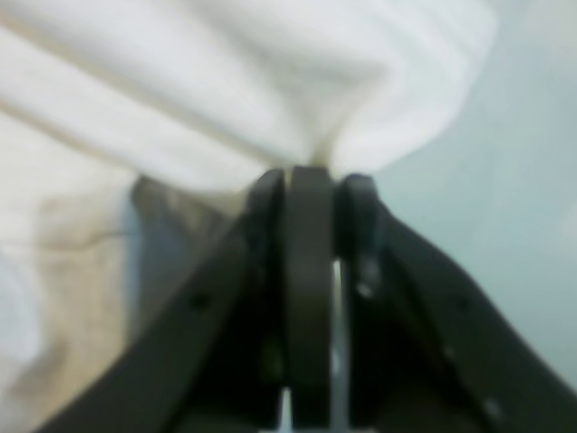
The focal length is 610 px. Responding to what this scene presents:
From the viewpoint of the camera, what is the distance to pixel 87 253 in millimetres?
145

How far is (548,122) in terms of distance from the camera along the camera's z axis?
16.2cm

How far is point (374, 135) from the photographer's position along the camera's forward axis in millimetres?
126

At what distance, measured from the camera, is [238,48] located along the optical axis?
0.424ft

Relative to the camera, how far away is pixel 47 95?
137 mm

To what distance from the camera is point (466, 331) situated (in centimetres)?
7.4

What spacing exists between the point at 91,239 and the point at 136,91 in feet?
0.116

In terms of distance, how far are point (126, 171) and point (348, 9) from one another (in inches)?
2.37

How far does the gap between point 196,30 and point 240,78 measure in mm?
13

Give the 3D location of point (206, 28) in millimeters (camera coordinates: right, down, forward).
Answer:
(-16, -38, 129)

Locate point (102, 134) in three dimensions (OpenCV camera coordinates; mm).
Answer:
(-39, -17, 138)

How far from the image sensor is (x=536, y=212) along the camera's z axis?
167mm

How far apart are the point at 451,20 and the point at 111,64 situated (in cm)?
7.0

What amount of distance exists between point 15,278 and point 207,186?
1.90 inches

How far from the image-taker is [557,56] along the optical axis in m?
0.158

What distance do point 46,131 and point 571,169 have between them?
0.438 ft

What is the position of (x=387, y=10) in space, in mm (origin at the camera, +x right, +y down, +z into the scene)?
(20, -42, 125)

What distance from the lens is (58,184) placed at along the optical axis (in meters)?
0.143
